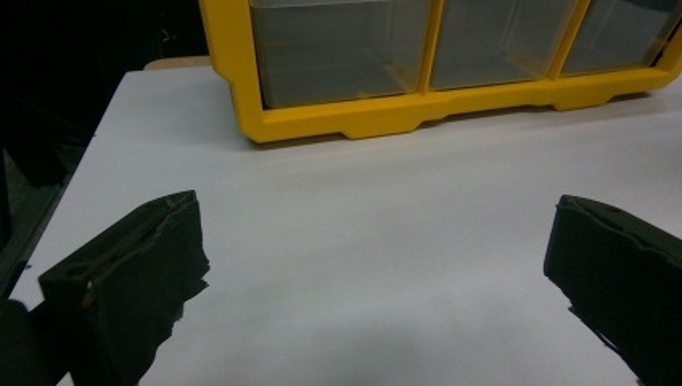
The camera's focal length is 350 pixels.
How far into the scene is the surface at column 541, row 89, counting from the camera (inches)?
Roughly 11.1 inches from the viewpoint.

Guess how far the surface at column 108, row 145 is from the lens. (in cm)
24.7 centimeters, roughly.

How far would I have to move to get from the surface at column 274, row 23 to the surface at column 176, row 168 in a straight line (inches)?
4.3 inches

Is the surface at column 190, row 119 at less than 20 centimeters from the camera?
No.

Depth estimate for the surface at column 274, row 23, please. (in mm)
Close to 204 millimeters.

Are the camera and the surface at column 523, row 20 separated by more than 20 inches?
No.

